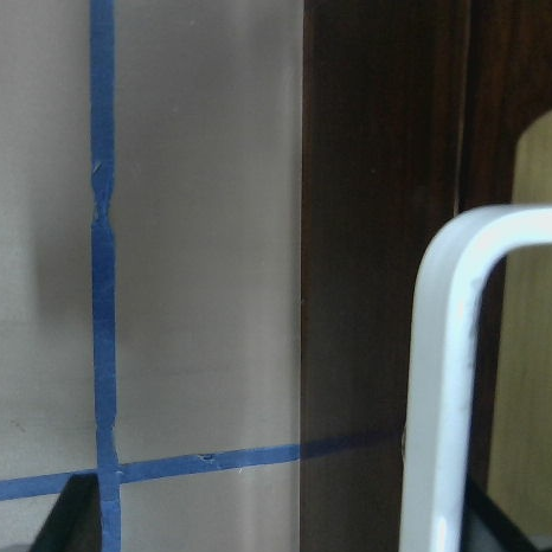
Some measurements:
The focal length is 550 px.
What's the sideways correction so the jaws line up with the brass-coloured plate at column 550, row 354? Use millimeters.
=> 64 mm right
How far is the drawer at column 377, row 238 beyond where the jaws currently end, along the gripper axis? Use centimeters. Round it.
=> 5 cm
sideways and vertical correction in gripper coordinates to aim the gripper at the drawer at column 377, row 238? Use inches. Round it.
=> 2 in right and 3 in up
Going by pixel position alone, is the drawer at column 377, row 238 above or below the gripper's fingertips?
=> above
